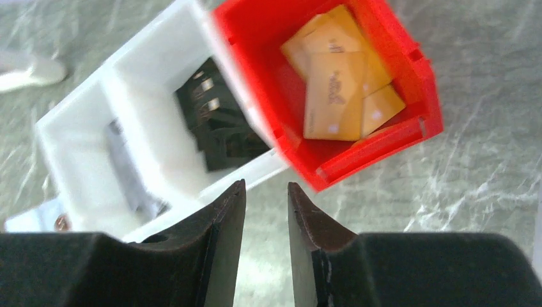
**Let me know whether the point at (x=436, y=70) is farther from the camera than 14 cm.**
Yes

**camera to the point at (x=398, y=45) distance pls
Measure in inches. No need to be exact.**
8

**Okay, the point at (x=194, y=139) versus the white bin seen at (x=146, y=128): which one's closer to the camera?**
white bin seen at (x=146, y=128)

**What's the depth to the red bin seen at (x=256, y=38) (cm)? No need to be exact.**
28

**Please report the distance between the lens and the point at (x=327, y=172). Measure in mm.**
242

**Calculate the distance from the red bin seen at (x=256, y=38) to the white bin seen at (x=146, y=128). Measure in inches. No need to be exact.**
6

